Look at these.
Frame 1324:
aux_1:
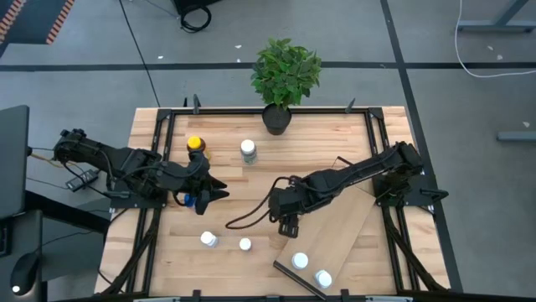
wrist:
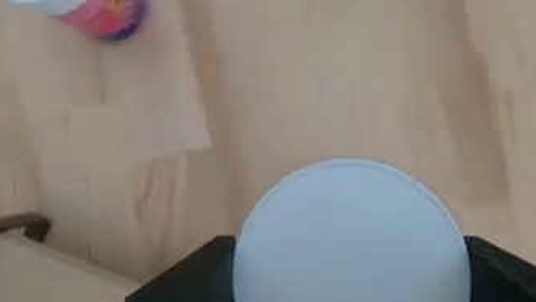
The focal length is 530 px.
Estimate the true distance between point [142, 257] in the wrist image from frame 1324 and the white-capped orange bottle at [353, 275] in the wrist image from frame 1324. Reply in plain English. In the real scene, point [142, 257] in the wrist image from frame 1324 and the white-capped orange bottle at [353, 275] in the wrist image from frame 1324 are separated by 19.7 cm, point to point.
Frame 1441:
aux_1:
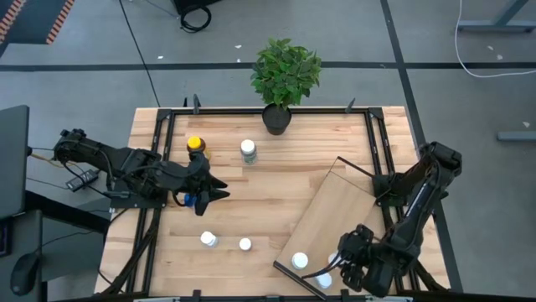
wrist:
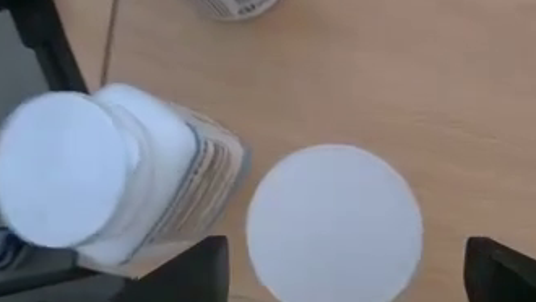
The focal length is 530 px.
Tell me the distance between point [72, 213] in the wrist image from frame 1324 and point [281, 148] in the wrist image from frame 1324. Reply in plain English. Going straight from point [72, 213] in the wrist image from frame 1324 to point [281, 148] in the wrist image from frame 1324 covers 11.4 cm.
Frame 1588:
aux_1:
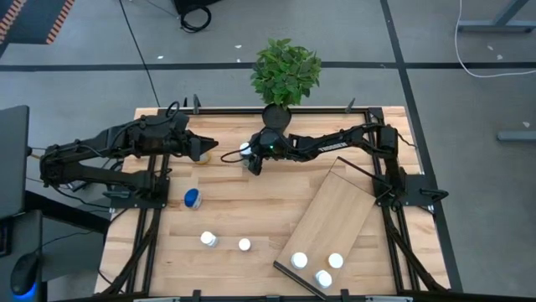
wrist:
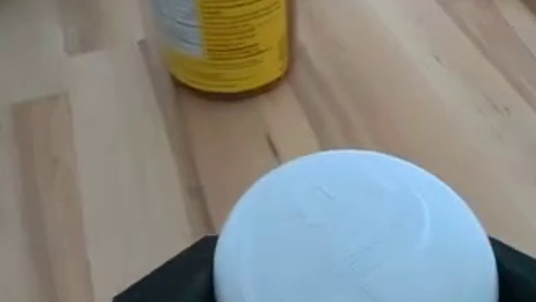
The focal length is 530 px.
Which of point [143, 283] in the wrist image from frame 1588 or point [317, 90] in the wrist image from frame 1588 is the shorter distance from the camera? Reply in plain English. Between point [143, 283] in the wrist image from frame 1588 and point [317, 90] in the wrist image from frame 1588, the one closer to the camera is point [143, 283] in the wrist image from frame 1588.
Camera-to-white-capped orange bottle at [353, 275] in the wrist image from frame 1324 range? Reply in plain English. The camera sees the white-capped orange bottle at [353, 275] in the wrist image from frame 1324 at a depth of 9.7 cm.
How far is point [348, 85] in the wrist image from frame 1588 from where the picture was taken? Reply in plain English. From the lens, point [348, 85] in the wrist image from frame 1588 is about 29.2 cm away.
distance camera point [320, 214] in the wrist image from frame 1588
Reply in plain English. The camera is separated from point [320, 214] in the wrist image from frame 1588 by 9.5 cm.
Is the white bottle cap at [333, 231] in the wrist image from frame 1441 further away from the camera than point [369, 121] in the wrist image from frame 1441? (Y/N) N.
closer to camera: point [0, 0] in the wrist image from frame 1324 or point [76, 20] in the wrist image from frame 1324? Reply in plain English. Looking at point [0, 0] in the wrist image from frame 1324 and point [76, 20] in the wrist image from frame 1324, what sits nearer the lens is point [76, 20] in the wrist image from frame 1324.
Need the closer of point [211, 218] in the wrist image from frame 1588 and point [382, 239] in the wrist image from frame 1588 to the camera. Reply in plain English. Of point [211, 218] in the wrist image from frame 1588 and point [382, 239] in the wrist image from frame 1588, nearest the camera position is point [382, 239] in the wrist image from frame 1588.
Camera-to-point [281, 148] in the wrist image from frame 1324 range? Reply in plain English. The depth at point [281, 148] in the wrist image from frame 1324 is 26.7 cm.
